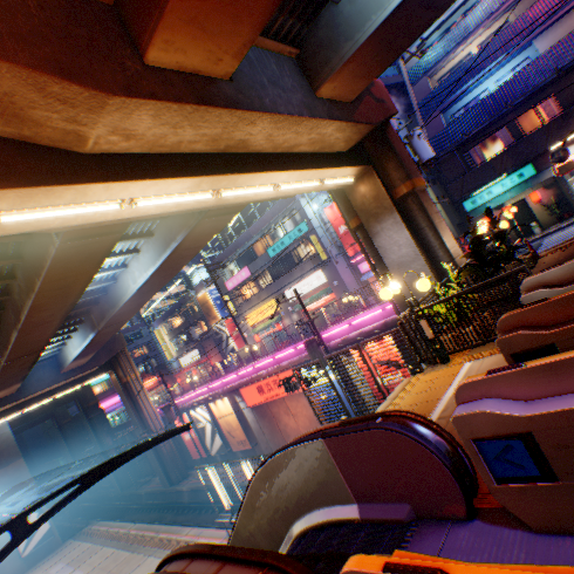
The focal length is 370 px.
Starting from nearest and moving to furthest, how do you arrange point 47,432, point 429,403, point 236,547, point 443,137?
point 236,547
point 429,403
point 443,137
point 47,432

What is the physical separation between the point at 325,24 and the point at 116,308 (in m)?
18.6

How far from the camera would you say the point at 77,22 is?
20.0ft

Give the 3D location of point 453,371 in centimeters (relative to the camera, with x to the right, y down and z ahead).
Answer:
(321, 164, 721)

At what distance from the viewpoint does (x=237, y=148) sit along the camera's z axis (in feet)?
31.2

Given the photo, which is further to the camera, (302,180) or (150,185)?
(302,180)

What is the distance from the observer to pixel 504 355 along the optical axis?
436 cm

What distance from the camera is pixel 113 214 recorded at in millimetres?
8152

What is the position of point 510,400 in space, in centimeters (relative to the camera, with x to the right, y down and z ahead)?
(176, 89, 296)

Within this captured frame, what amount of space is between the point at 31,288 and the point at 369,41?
1415 centimetres

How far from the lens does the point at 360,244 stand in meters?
16.9

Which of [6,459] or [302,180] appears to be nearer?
[302,180]

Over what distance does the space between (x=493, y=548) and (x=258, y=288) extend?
38.6 metres

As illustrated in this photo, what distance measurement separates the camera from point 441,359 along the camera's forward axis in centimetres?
799

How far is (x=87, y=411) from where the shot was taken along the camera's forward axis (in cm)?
4555

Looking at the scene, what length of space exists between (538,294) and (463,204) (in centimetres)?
2244

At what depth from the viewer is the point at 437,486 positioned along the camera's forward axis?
349 cm

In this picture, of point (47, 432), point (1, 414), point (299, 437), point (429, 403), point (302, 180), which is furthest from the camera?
point (47, 432)

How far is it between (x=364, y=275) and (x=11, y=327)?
26240 millimetres

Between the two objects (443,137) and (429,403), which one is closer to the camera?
(429,403)

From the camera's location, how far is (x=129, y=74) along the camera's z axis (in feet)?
20.9

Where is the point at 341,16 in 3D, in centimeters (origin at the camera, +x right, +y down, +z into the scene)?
(140, -694, 974)

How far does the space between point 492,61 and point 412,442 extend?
27.8 m
